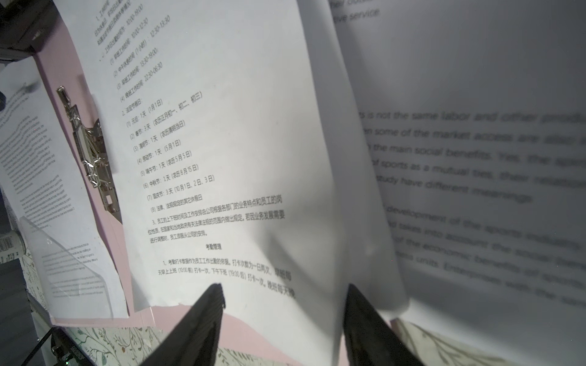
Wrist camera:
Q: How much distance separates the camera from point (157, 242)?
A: 15.9 cm
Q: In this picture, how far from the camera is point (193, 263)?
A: 14.2 cm
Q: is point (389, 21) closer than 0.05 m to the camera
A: no
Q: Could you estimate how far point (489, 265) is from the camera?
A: 8.0 cm
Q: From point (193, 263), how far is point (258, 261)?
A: 5.5 cm
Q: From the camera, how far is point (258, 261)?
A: 11.7 cm
